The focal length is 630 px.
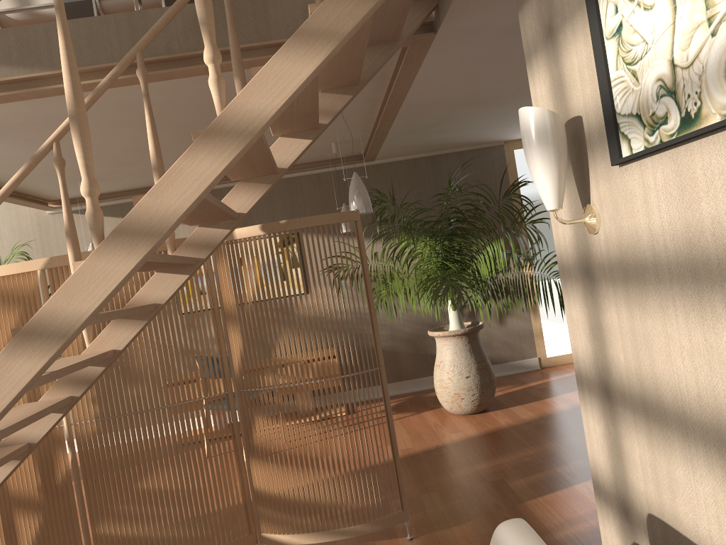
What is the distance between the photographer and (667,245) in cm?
132

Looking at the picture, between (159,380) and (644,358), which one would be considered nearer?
(644,358)

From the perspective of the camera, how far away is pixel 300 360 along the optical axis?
2.99 metres

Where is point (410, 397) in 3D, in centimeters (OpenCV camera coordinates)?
(47, 124, 622)

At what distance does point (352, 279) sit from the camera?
18.0 feet

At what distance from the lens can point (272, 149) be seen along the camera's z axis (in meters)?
2.81

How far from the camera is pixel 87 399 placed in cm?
292

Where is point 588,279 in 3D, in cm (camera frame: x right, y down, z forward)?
(62, 2, 174)

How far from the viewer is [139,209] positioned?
1.86 meters

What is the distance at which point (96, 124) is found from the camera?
3831 millimetres

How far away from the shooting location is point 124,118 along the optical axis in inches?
150

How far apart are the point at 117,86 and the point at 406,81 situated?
1.62 metres

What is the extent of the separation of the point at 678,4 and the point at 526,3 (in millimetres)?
794

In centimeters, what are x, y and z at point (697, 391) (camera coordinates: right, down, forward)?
(69, 24, 130)

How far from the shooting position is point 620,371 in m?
1.64

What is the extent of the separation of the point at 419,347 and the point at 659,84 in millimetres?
5392

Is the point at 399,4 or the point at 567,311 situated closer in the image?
the point at 567,311

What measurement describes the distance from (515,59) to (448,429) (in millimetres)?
2764

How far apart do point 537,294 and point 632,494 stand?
3.61m

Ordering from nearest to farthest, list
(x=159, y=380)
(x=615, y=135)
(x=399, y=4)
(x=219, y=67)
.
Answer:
(x=615, y=135), (x=219, y=67), (x=399, y=4), (x=159, y=380)

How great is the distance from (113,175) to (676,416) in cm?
506

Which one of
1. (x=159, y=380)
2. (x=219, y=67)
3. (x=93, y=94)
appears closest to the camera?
(x=219, y=67)

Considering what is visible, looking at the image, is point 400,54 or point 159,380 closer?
point 159,380
